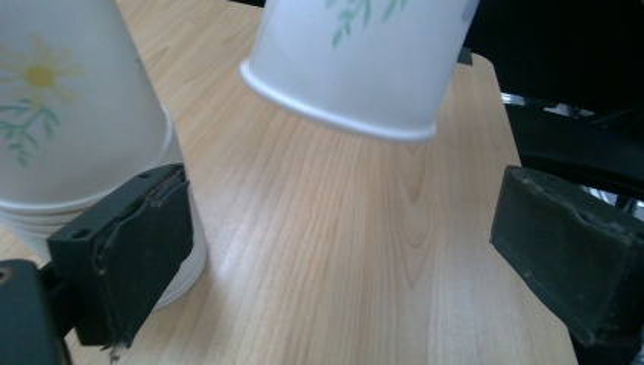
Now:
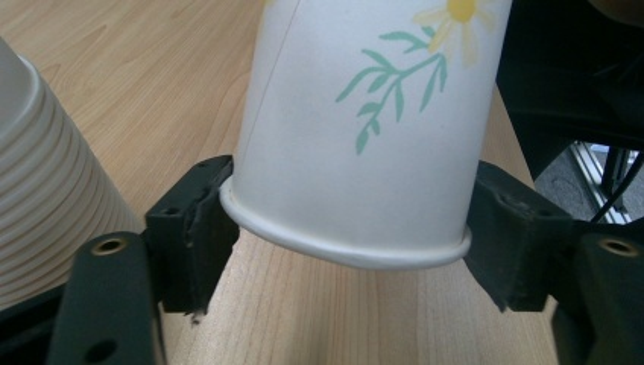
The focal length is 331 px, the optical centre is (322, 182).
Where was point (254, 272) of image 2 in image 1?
[294, 278]
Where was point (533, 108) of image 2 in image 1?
[545, 153]
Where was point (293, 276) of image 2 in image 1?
[327, 284]
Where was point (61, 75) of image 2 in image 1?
hidden
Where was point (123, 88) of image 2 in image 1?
[184, 106]
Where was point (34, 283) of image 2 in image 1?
hidden
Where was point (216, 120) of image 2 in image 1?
[263, 142]
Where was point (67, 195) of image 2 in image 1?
hidden
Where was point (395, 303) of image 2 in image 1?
[411, 315]
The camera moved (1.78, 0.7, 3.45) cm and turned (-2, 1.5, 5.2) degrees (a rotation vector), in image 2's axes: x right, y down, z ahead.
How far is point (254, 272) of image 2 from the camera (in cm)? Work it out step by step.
Match in image 1: (294, 278)
Lens distortion: small
With the camera's turn undone = (294, 278) rotated by (2, -1.5, -5.2) degrees = (294, 268)
Disparity in x = 294 − 254 = 40 px
Pixels from centre = 294 − 322 = -28 px
Depth = (focal length × move right − pixels from centre × move ahead) / disparity = (331 × 1.78 − (-28) × 3.45) / 40 = (589.18 − (-96.6)) / 40 = 685.78 / 40 = 17.1 cm
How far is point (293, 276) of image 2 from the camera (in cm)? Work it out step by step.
Match in image 1: (327, 284)
Lens distortion: small
With the camera's turn undone = (327, 284) rotated by (2, -1.5, -5.2) degrees = (327, 271)
Disparity in x = 327 − 293 = 34 px
Pixels from centre = 327 − 322 = 5 px
Depth = (focal length × move right − pixels from centre × move ahead) / disparity = (331 × 1.78 − 5 × 3.45) / 34 = (589.18 − 17.25) / 34 = 571.93 / 34 = 16.8 cm
